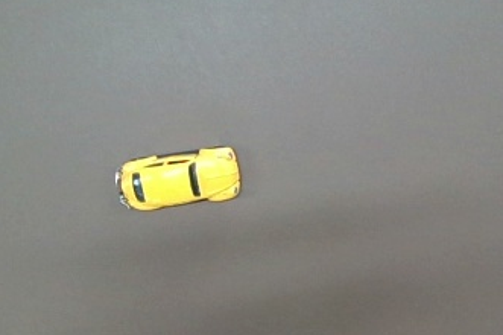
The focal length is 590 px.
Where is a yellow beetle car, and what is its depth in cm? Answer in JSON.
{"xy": [172, 178], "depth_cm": 51.3}
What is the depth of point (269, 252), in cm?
56.4
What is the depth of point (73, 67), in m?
0.512
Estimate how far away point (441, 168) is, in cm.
54.8
